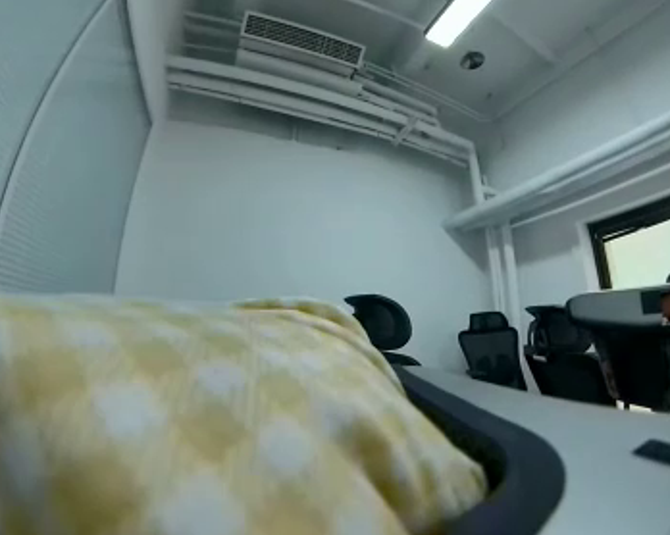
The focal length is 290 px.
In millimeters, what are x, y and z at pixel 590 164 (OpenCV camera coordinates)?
(1778, -671, 1524)

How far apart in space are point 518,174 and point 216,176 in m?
2.715

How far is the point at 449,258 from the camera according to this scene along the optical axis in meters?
2.809

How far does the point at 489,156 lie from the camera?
8.868 feet

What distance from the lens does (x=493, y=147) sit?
2.656 meters

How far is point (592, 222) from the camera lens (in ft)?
6.402

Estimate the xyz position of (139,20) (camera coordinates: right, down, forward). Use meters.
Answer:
(-1.044, -1.227, 1.033)

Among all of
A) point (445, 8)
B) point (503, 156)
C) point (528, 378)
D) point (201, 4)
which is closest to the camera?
point (445, 8)

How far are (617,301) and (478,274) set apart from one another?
3.041 m

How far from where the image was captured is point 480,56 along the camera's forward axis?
1.686 metres

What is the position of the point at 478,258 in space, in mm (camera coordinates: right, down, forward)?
(1563, -69, 2974)

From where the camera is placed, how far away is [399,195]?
274.6 cm

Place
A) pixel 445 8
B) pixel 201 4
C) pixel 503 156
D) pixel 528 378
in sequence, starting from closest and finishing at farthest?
pixel 445 8
pixel 201 4
pixel 528 378
pixel 503 156

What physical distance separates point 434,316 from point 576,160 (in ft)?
5.779

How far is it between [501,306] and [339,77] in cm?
249.0

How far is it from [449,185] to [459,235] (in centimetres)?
60.1

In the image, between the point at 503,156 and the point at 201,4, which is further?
the point at 503,156

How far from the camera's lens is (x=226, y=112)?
227.3cm

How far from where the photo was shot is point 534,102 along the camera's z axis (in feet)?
7.164

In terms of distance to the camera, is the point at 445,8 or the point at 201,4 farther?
the point at 201,4

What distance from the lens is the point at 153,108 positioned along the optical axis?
5.436ft

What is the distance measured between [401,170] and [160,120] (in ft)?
7.357

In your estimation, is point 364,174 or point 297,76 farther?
point 364,174
